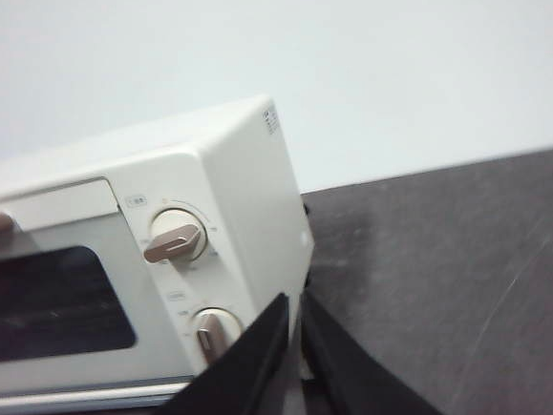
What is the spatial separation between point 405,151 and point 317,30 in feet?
0.790

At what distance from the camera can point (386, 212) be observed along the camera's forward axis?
596 millimetres

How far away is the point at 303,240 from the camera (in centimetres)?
43.8

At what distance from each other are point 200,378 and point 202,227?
0.197 meters

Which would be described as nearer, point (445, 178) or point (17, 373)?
point (17, 373)

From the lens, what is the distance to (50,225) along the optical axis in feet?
0.969

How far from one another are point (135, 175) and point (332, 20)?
0.499 m

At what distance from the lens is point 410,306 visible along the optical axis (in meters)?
0.391

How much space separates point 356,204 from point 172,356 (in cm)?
39.7

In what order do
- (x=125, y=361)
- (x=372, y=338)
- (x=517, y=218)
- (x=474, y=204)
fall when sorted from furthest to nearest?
1. (x=474, y=204)
2. (x=517, y=218)
3. (x=372, y=338)
4. (x=125, y=361)

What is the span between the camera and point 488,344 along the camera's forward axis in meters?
0.324

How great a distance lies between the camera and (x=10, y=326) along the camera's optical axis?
353 mm

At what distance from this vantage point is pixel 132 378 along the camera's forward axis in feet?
1.134

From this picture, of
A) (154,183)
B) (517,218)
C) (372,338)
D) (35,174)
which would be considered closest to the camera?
(154,183)

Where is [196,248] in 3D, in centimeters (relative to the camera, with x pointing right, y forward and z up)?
(-5.1, 27.5, -2.6)

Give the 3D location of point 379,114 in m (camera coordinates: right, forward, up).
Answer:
(0.168, 0.695, 0.151)

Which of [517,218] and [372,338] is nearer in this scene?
[372,338]

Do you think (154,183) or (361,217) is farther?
(361,217)

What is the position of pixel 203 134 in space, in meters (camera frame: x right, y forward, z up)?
(-0.050, 0.296, 0.050)

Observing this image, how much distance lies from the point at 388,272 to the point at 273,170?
0.567ft

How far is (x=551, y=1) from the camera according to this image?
1.930 feet

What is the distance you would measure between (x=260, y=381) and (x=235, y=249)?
0.666 ft

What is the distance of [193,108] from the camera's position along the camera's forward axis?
750mm
